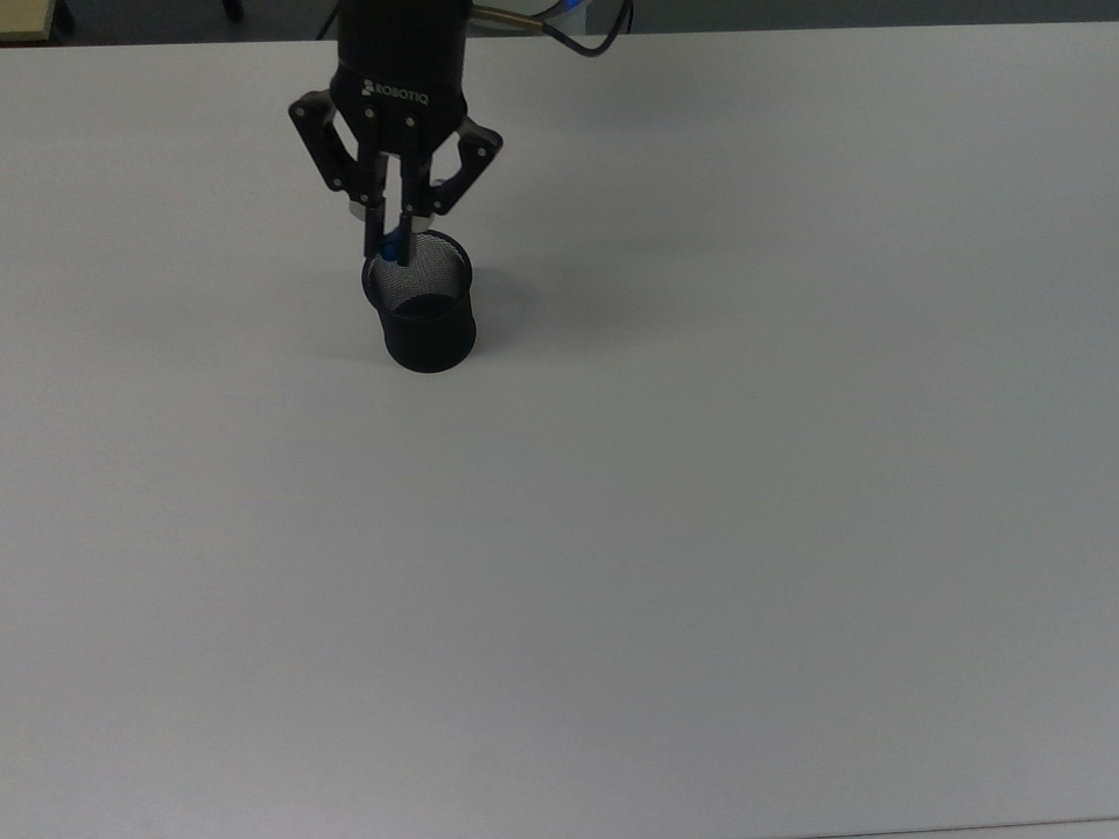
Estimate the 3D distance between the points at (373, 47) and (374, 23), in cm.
1.3
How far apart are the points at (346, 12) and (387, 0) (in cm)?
2.9
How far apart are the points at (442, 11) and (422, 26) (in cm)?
1.4
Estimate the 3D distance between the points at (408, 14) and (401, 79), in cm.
3.7
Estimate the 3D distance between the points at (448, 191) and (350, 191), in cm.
6.7
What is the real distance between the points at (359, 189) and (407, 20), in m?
0.12
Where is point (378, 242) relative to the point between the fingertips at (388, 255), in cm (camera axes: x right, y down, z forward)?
-0.7, -0.9, 0.1
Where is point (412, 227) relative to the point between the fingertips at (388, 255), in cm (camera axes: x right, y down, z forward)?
2.0, -1.5, -2.1
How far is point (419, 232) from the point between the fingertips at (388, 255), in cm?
3.3
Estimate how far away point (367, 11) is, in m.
0.58
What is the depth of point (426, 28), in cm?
58.7
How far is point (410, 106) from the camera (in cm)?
63.2
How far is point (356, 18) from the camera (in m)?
0.59
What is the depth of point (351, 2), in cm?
58.5
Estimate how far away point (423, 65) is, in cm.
59.8
